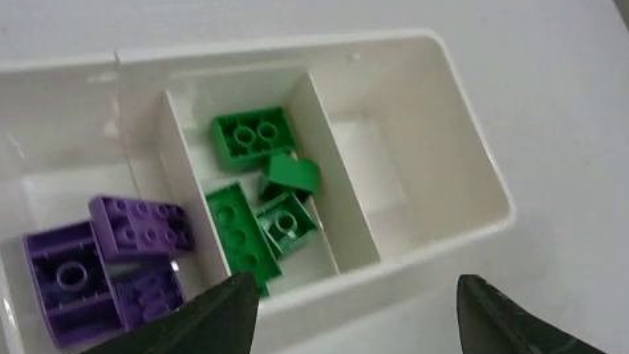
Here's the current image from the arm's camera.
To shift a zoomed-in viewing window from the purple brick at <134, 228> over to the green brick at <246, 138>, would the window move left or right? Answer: right
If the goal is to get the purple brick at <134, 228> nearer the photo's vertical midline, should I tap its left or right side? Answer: left
